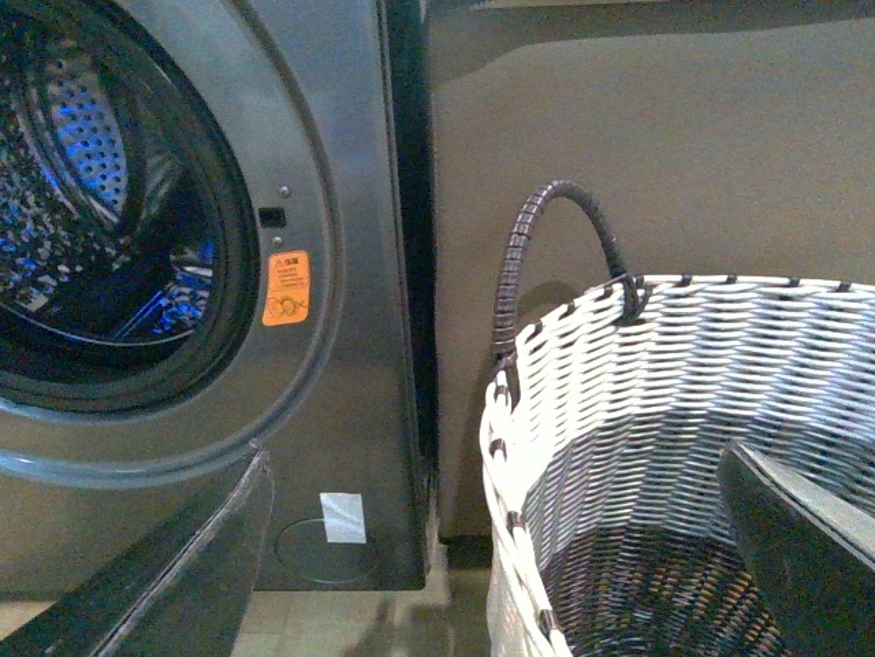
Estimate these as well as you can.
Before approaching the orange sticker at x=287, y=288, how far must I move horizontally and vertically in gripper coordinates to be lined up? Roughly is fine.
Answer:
left 12 centimetres / down 11 centimetres
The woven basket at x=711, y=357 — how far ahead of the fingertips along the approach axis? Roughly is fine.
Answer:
27 centimetres
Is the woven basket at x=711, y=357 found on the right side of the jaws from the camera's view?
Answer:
yes
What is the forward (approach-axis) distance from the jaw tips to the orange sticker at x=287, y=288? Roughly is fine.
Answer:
30 centimetres
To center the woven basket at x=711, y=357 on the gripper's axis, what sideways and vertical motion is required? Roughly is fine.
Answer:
right 20 centimetres / down 15 centimetres
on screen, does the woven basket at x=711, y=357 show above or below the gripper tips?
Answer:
above
